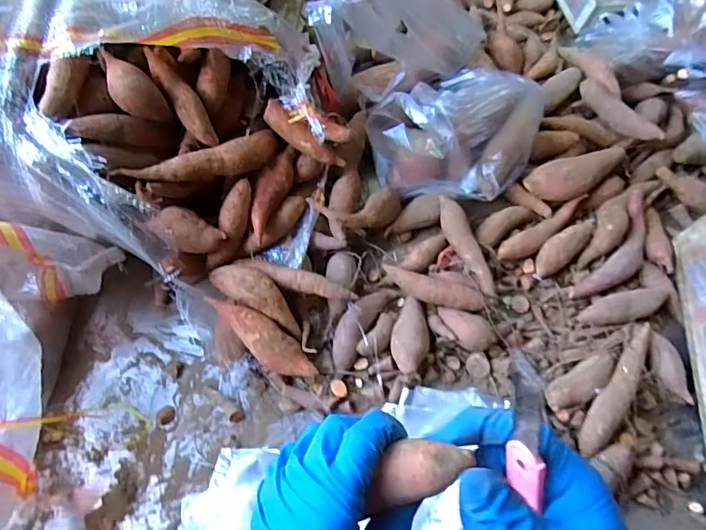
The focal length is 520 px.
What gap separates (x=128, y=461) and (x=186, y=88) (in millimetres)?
375

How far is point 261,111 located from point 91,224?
0.704ft

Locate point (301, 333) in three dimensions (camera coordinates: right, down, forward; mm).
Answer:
(-54, 72, 551)

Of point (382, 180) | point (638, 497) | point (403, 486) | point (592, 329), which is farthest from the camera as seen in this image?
point (382, 180)

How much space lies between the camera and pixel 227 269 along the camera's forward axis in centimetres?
54.6

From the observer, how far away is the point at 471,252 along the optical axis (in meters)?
0.60

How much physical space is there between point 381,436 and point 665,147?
663mm

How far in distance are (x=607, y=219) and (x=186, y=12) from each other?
1.693 ft

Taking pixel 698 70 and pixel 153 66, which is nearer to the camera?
pixel 153 66

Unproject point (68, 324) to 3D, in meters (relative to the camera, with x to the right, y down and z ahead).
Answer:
(-0.313, 0.066, 0.573)

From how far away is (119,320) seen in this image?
1.941 ft

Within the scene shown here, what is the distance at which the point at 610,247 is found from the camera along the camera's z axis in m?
0.61

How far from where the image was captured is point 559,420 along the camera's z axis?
0.52 m

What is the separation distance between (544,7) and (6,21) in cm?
80.0

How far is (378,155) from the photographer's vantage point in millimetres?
663

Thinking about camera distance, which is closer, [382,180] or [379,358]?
[379,358]

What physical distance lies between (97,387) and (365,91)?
0.47 m

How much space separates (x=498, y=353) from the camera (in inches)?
22.14

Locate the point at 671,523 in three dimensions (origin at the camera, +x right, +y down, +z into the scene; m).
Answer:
(0.300, 0.243, 0.489)

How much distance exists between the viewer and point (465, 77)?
2.245 ft

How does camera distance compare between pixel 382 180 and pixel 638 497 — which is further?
pixel 382 180

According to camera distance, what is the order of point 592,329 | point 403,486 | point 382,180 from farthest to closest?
point 382,180
point 592,329
point 403,486

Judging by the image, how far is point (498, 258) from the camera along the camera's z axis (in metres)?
0.62
